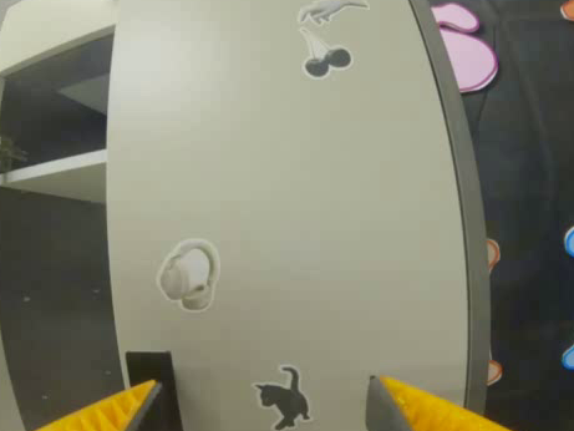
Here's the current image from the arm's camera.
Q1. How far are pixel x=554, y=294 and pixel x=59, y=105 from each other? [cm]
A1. 85.1

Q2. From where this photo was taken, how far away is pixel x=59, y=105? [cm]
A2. 51.2

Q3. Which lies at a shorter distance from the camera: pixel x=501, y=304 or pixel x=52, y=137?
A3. pixel x=52, y=137

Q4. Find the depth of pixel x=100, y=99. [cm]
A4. 55.2

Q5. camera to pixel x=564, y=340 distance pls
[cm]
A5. 52.2

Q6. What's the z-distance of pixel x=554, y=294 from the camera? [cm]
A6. 53.9

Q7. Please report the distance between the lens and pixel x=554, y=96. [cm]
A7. 55.3

